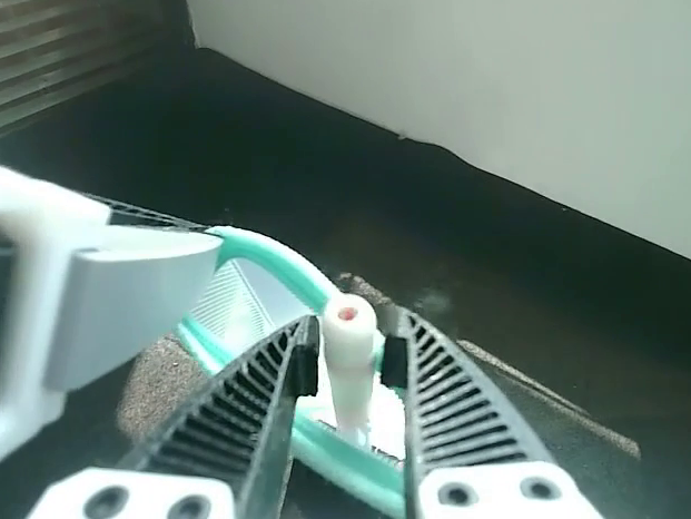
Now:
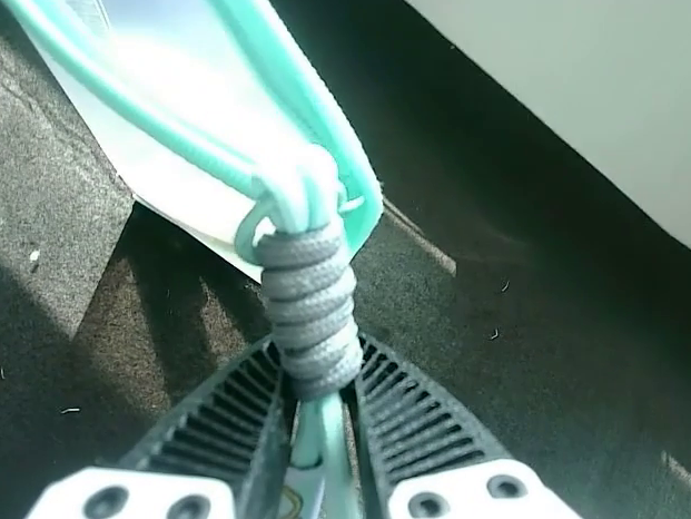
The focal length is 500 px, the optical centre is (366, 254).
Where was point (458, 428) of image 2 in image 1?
on the gripper
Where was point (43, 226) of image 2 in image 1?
hidden
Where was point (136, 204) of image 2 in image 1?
hidden
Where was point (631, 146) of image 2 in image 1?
out of view
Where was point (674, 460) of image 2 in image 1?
out of view
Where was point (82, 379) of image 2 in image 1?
out of view
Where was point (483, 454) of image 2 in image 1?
on the gripper
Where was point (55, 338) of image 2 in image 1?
out of view
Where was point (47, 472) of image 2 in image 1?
out of view
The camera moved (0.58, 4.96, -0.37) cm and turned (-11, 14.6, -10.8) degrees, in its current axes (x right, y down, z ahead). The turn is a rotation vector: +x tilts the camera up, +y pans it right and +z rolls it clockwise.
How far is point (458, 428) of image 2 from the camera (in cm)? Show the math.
Match in image 1: it moves with the camera, so can't triangulate
Depth by eye: about 9.2 cm
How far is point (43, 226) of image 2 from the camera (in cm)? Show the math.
Match in image 1: hidden, so can't triangulate
Depth by eye: about 28.2 cm
